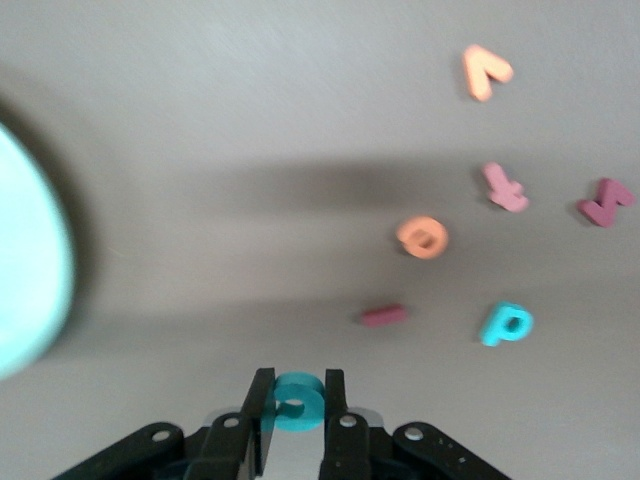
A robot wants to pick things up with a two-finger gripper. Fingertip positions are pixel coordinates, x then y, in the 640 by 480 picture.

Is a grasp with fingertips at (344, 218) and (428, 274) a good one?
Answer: No

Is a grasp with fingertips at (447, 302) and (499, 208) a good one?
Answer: No

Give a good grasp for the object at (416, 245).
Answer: [[392, 258], [452, 210]]

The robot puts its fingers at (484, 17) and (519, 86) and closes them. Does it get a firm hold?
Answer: No

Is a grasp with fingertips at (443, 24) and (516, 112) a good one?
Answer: Yes

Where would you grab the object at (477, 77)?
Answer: [[475, 26], [486, 117]]

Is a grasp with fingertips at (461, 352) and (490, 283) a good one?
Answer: No

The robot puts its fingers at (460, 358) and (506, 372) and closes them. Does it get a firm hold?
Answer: No

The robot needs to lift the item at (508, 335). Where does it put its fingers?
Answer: [[475, 315], [535, 333]]

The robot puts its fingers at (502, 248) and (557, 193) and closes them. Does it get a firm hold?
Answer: No

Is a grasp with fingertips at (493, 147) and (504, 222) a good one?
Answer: Yes

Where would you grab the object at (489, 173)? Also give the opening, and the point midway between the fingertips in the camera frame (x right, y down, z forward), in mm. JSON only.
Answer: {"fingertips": [[476, 213], [523, 162]], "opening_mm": 39, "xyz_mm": [105, -33, 229]}

